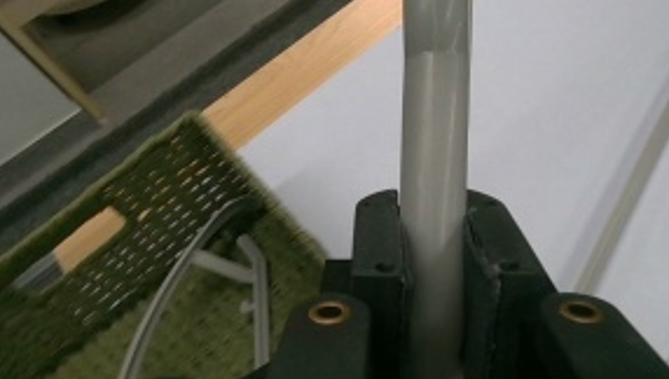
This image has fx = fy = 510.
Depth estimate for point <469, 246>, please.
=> 8.9 centimeters
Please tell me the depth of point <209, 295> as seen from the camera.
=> 40.4 centimeters
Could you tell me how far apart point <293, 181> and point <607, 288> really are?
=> 26.3 centimeters
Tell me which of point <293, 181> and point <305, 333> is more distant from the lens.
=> point <293, 181>
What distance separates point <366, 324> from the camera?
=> 7.0 centimeters
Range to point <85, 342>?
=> 41.0 centimeters
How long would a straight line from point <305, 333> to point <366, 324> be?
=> 0.9 centimeters
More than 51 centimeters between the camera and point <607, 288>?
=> no
